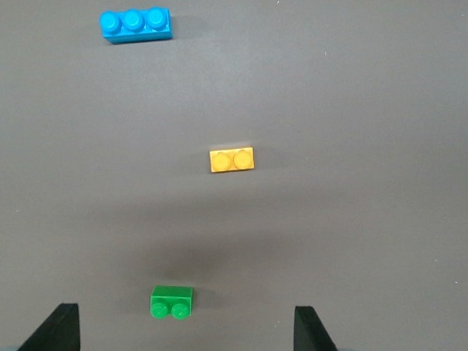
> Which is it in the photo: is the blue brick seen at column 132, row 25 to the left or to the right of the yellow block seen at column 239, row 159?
left
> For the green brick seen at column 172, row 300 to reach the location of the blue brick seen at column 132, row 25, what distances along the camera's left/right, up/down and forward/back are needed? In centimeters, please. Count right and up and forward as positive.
-4.6, 39.3, -7.4
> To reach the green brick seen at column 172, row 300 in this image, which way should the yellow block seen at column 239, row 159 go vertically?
down
